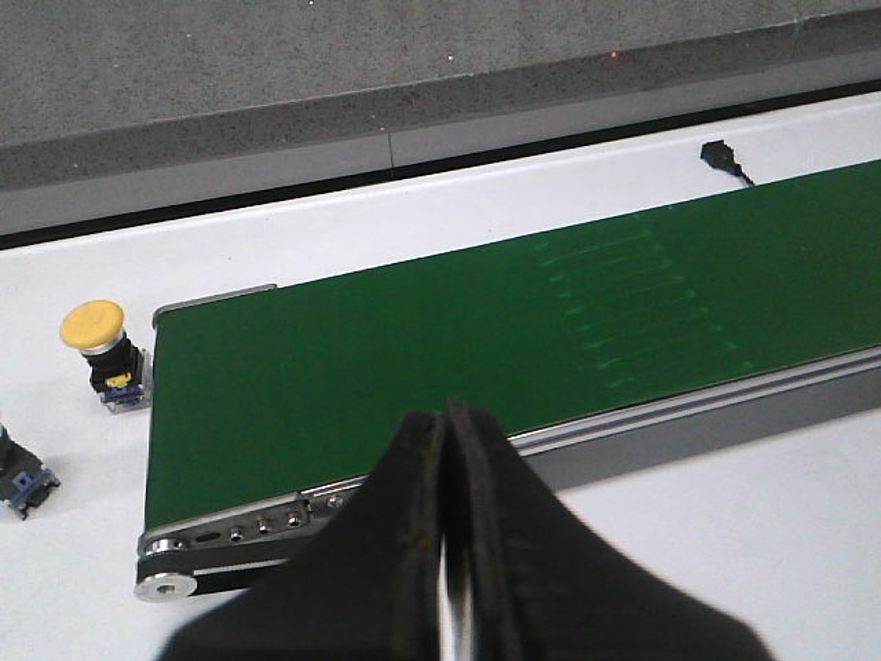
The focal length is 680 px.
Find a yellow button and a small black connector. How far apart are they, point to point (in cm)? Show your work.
Yellow button: pixel (92, 324), depth: about 42.6 cm
Small black connector: pixel (717, 152), depth: about 61.3 cm
Offset across the image: about 48.8 cm
Depth offset = 61.3 - 42.6 = 18.7 cm
Distance = sqrt(offset across the image^2 + depth offset^2) = sqrt(48.8^2 + 18.7^2) = 52.3 cm
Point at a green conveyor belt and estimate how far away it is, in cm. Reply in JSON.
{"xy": [285, 386], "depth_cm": 38.9}
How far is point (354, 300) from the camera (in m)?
0.432
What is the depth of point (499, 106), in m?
0.596
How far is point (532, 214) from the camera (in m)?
0.586
